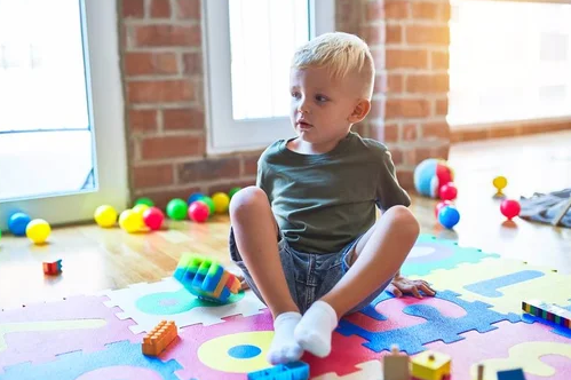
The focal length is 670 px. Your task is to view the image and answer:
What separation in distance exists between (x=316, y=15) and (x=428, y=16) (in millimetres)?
479

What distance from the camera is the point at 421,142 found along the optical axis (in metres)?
2.74

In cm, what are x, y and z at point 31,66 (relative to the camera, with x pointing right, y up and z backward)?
(-81, 39, -214)

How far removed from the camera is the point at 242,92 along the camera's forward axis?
2.45 meters

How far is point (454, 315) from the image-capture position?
1.26 metres

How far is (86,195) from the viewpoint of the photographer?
2210mm

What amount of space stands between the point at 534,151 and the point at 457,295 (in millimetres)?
2428

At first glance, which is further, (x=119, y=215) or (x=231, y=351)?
(x=119, y=215)

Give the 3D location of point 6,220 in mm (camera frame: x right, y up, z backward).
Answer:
(-875, -95, -2094)

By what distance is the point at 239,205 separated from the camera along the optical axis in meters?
1.20

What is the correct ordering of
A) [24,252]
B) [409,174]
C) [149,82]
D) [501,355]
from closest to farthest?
1. [501,355]
2. [24,252]
3. [149,82]
4. [409,174]

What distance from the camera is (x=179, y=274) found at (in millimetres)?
1363

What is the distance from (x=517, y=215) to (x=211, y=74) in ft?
3.71

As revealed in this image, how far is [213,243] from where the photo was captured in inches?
75.5

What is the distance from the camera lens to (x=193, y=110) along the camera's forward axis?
2.34 metres

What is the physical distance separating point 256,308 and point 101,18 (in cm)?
124

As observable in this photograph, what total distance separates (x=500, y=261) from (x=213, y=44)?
127 cm

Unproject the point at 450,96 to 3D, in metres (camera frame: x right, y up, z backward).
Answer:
(0.98, 0.56, -4.01)

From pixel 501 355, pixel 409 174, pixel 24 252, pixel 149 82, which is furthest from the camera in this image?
pixel 409 174

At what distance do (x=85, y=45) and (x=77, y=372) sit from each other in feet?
4.45

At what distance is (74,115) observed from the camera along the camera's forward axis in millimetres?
2218

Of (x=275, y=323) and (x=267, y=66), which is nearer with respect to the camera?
(x=275, y=323)

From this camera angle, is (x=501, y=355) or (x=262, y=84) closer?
(x=501, y=355)
